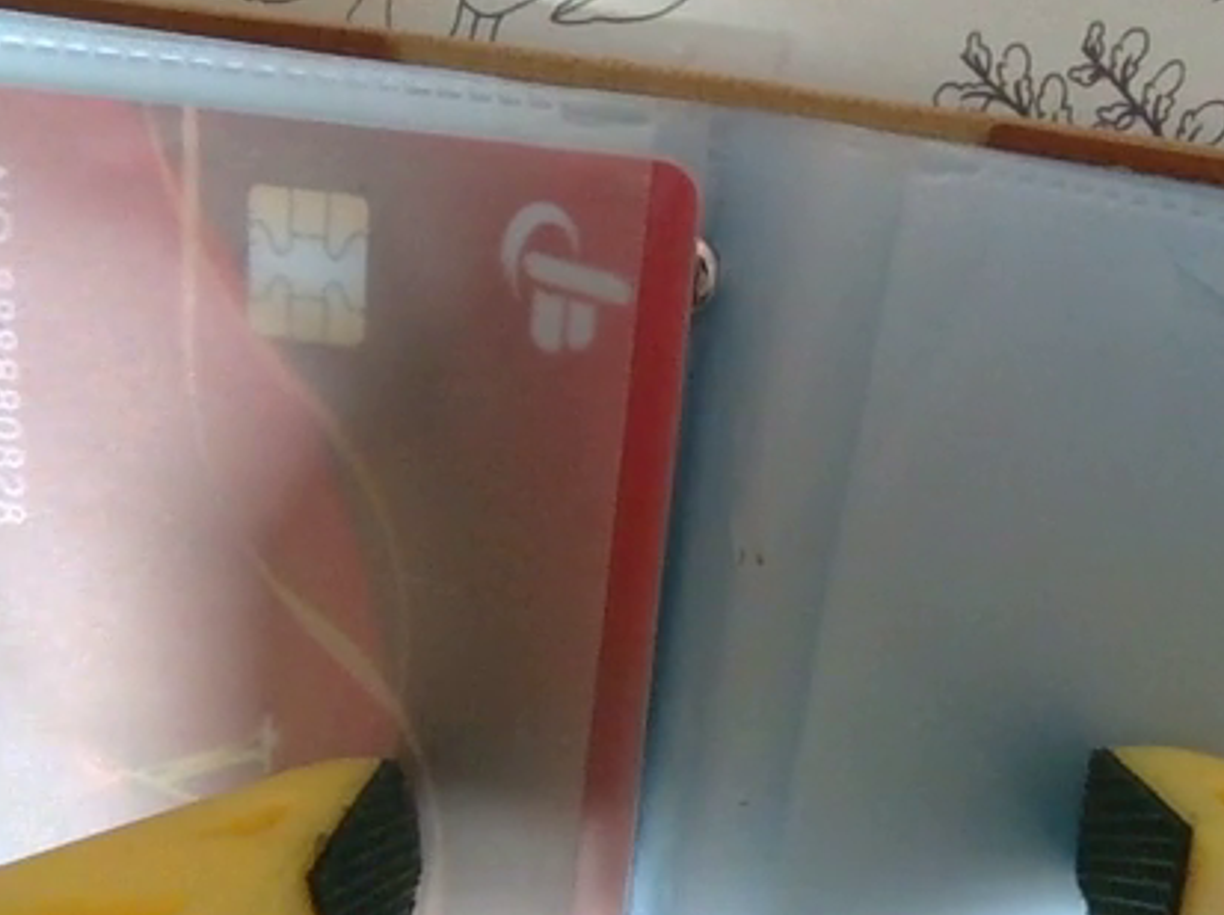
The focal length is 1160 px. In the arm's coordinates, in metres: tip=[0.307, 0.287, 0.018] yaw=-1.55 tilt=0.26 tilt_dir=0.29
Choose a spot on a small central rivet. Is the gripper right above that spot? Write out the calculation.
Small central rivet: at (706, 265)
Where the gripper would land: (752, 806)
Gap right in the picture ~ -0.003 m
Gap up in the picture ~ 0.044 m
Picture right, in the arm's axes = (cos(yaw), sin(yaw)) = (cos(-1.55), sin(-1.55)) = (0.021, -1.000)
Picture up, in the arm's axes = (-sin(yaw), cos(yaw)) = (1.000, 0.021)
Move = gap right * picture right + gap up * picture up = -0.003 * (0.021, -1.000) + 0.044 * (1.000, 0.021) = (0.044, 0.004) m
New position = tip + move = (0.307, 0.287) + (0.044, 0.004) = (0.351, 0.291) m
Distance to move = sqrt(0.044**2 + 0.004**2) = 0.044 m
Lined up (within 0.02 m)? 0.044 >= 0.02, so no
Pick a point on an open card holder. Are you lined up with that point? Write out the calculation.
Open card holder: at (1204, 490)
Where the gripper would land: (752, 806)
Gap right in the picture ~ 0.034 m
Gap up in the picture ~ 0.026 m
Picture right, in the arm's axes = (cos(yaw), sin(yaw)) = (cos(-1.55), sin(-1.55)) = (0.021, -1.000)
Picture up, in the arm's axes = (-sin(yaw), cos(yaw)) = (1.000, 0.021)
Move = gap right * picture right + gap up * picture up = 0.034 * (0.021, -1.000) + 0.026 * (1.000, 0.021) = (0.027, -0.033) m
New position = tip + move = (0.307, 0.287) + (0.027, -0.033) = (0.334, 0.254) m
Distance to move = sqrt(0.027**2 + (-0.033)**2) = 0.043 m
Lined up (within 0.02 m)? 0.043 >= 0.02, so no
